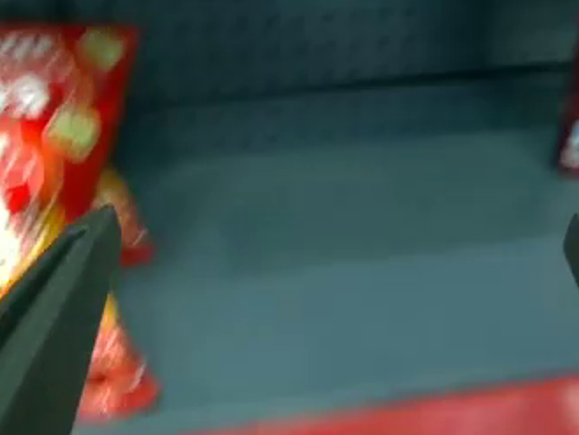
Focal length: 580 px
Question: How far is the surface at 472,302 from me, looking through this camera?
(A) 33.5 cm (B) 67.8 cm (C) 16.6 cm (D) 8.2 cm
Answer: A

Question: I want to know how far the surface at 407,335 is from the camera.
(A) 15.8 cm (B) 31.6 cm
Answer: B

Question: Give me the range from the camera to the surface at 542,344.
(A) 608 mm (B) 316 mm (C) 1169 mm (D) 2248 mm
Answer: B

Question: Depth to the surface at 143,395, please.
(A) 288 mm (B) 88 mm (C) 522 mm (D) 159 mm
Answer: A

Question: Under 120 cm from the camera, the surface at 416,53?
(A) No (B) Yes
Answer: B

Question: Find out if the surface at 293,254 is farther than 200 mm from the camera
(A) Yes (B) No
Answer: A

